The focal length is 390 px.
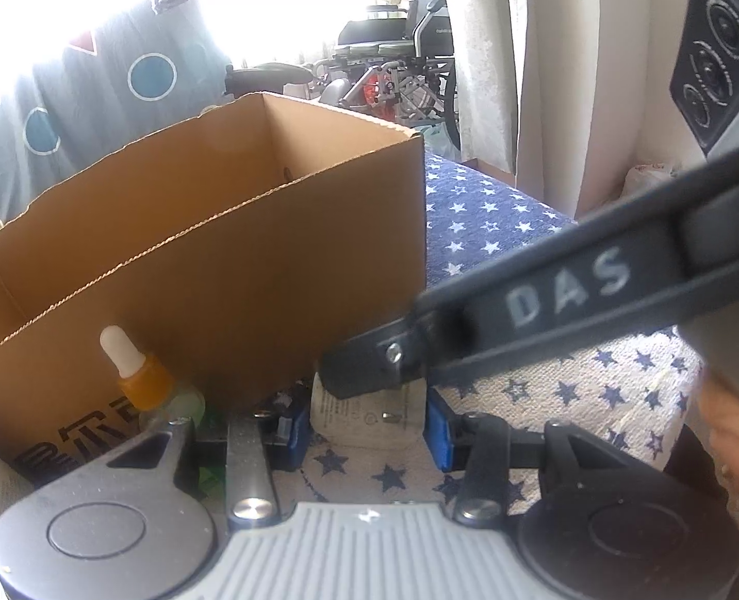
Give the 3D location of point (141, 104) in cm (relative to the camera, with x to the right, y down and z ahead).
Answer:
(-90.6, -78.2, 119.5)

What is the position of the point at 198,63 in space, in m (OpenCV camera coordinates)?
(-0.696, -0.971, 1.249)

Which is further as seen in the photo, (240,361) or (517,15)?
(517,15)

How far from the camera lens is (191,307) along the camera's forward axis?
0.14m

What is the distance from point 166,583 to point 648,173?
1.47 meters

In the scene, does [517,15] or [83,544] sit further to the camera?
[517,15]

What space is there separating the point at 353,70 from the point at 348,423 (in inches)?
58.44

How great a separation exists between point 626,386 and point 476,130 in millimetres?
1149

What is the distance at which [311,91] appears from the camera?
1.30 m

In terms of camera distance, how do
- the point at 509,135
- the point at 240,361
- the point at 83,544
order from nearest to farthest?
the point at 83,544, the point at 240,361, the point at 509,135

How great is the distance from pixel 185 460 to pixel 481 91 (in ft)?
3.87

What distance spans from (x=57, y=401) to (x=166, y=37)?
1603 mm

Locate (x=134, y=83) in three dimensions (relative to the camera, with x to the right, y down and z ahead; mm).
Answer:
(-918, -854, 1129)

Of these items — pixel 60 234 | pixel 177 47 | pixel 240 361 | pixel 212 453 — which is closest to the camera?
pixel 212 453

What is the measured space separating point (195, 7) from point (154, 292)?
1647 mm

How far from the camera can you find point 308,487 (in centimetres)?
15.9

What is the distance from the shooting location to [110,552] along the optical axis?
4.0 cm

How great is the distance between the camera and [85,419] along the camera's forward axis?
0.443 ft

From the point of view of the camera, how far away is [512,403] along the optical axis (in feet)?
0.59

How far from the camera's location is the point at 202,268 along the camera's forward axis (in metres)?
0.14

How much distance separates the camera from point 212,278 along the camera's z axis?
0.14 meters

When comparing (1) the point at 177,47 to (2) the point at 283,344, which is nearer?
(2) the point at 283,344

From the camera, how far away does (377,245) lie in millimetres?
183
